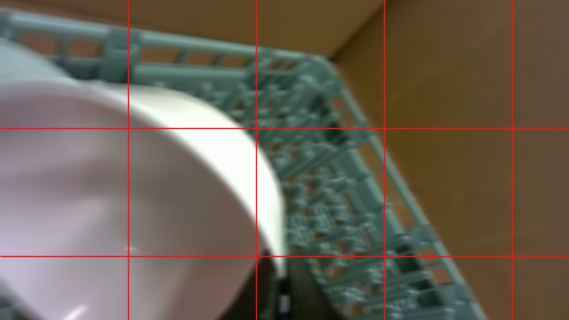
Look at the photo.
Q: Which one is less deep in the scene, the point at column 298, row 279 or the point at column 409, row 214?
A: That would be the point at column 298, row 279.
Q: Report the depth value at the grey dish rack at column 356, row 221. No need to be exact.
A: That's 18 inches.
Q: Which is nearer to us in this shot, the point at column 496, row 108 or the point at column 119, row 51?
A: Pretty sure it's the point at column 119, row 51.
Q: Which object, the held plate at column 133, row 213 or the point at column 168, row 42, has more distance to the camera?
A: I'd go with the point at column 168, row 42.
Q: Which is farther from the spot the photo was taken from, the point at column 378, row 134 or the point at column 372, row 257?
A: My answer is the point at column 378, row 134.
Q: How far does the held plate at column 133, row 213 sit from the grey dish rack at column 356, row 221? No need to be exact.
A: My estimate is 15 inches.
